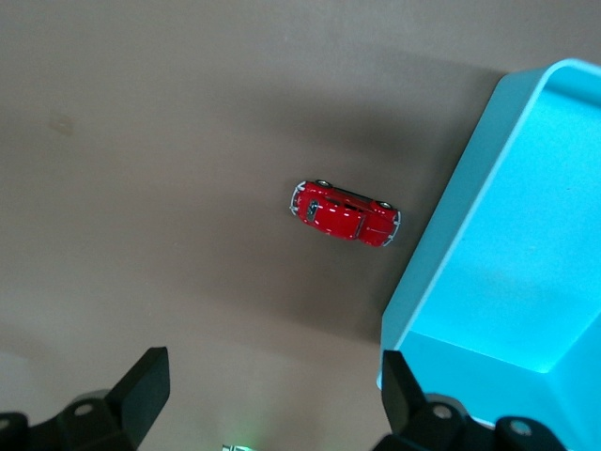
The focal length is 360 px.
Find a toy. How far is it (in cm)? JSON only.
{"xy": [341, 213], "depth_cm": 36.2}
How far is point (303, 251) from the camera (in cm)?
43.0
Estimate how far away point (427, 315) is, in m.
0.447
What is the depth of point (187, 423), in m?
0.591
